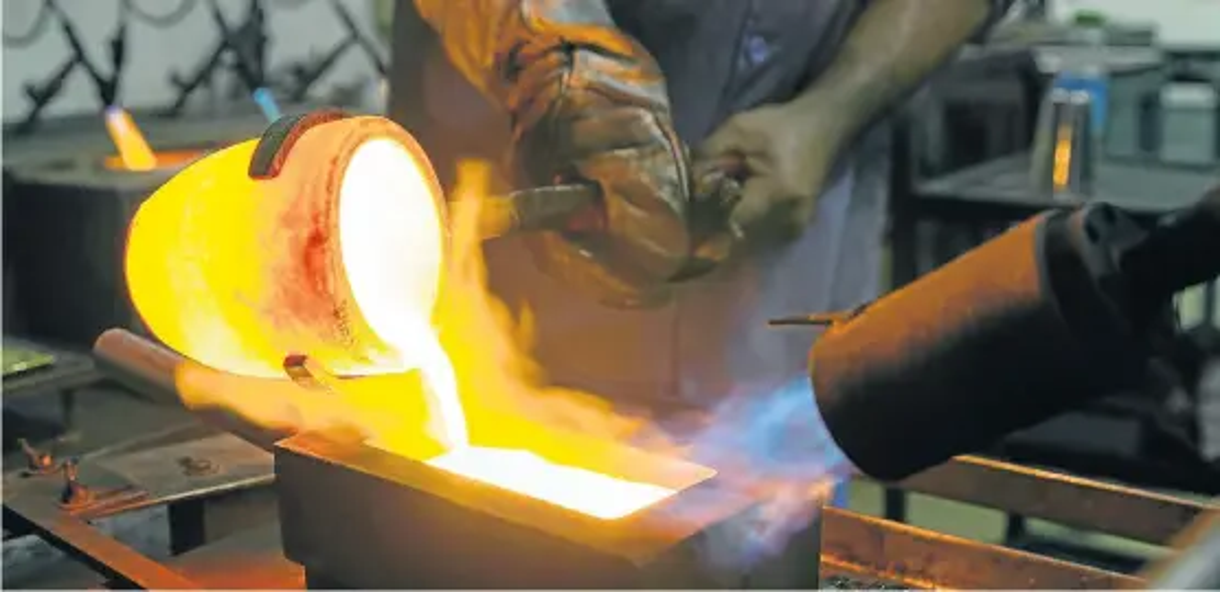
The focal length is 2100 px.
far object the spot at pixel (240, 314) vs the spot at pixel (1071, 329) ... The spot at pixel (240, 314).
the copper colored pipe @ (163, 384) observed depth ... 1.51 m.
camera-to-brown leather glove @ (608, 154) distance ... 1.52 m.
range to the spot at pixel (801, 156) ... 1.71 m.
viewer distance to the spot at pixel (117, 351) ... 1.55 m.
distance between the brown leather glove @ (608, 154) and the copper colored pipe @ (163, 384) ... 0.36 m.
